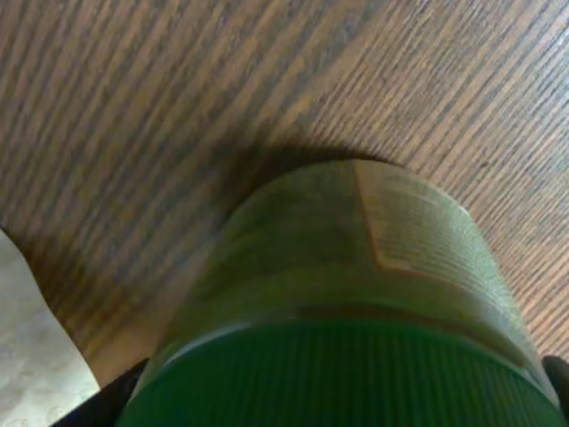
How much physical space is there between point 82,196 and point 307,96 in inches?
2.38

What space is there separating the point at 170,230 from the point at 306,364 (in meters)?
0.081

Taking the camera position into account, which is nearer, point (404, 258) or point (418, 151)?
point (404, 258)

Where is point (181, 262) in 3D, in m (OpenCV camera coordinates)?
(-0.026, 0.012, 0.133)

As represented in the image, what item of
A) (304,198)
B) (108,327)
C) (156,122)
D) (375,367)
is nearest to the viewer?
(375,367)

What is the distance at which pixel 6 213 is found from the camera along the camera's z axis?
5.25 inches

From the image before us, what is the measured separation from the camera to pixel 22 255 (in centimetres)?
13.6

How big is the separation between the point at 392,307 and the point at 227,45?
0.072 m

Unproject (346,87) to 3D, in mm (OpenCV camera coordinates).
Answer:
(14, -28, 108)

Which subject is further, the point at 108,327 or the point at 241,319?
the point at 108,327

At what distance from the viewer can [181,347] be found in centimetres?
6.7

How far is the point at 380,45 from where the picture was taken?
0.104 metres

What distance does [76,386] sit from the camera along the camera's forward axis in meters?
0.135

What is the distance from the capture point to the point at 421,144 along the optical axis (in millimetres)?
111

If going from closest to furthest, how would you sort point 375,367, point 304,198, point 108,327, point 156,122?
1. point 375,367
2. point 304,198
3. point 156,122
4. point 108,327

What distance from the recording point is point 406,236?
7.8cm

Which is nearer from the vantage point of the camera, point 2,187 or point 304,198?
point 304,198

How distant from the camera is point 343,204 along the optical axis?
0.291 feet

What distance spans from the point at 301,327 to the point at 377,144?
0.064 metres

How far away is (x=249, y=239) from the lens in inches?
3.50

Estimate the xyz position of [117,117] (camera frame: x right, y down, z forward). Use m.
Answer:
(-0.037, -0.022, 0.119)

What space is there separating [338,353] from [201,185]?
76mm
